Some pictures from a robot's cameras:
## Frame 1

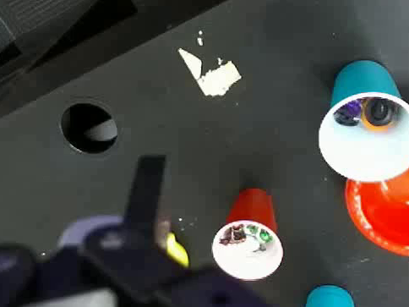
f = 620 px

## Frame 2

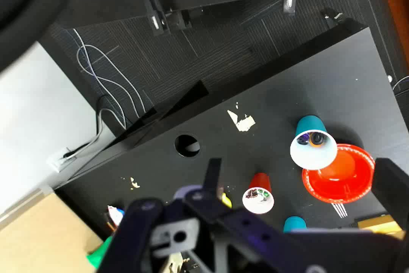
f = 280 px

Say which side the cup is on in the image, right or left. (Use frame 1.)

Right

